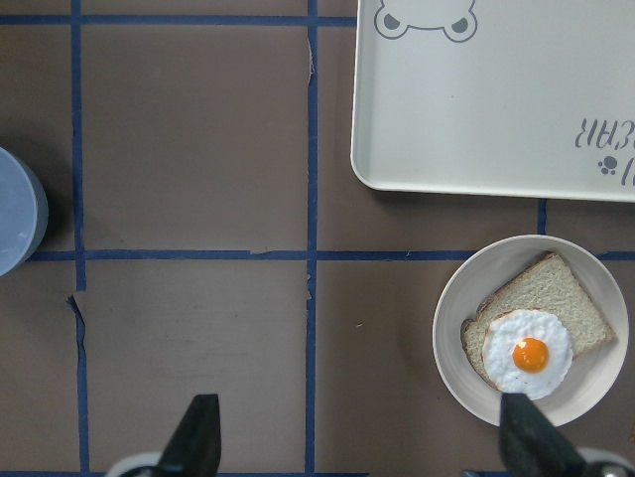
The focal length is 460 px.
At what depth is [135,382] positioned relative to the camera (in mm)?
483

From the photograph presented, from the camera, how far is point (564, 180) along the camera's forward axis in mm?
476

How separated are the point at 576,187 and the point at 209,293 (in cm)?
39.7

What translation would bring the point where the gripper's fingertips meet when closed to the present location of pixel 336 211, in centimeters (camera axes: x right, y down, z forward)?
(0.5, -8.8, 31.6)

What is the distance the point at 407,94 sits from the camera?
468 mm

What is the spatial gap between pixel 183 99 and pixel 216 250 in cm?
15.7

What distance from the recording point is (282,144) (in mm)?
472

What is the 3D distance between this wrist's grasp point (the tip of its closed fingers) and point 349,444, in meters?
0.366

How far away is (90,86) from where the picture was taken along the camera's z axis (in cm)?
46.6

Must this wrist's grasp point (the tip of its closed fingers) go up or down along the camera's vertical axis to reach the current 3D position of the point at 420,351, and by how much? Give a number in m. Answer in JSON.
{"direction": "down", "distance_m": 0.059}

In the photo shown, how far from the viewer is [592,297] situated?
1.542 ft

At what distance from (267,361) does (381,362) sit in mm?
120

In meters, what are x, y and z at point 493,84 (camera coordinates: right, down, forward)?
(0.177, -0.158, 0.469)

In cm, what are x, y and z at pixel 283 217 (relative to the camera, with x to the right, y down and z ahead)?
(-3.8, -2.4, 47.6)

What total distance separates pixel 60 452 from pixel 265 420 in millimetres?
220

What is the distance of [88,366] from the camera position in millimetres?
481

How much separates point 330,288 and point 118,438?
275mm

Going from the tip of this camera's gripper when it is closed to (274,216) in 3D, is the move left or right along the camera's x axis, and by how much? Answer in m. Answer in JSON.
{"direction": "left", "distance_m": 0.060}

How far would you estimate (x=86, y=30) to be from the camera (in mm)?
463

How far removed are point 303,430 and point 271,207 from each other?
9.39 inches

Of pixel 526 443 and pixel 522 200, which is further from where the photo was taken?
pixel 522 200

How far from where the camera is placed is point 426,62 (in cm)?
46.6

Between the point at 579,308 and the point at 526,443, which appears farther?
the point at 579,308

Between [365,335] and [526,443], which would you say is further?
[365,335]

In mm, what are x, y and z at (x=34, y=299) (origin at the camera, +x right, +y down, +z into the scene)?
(-297, 61, 477)
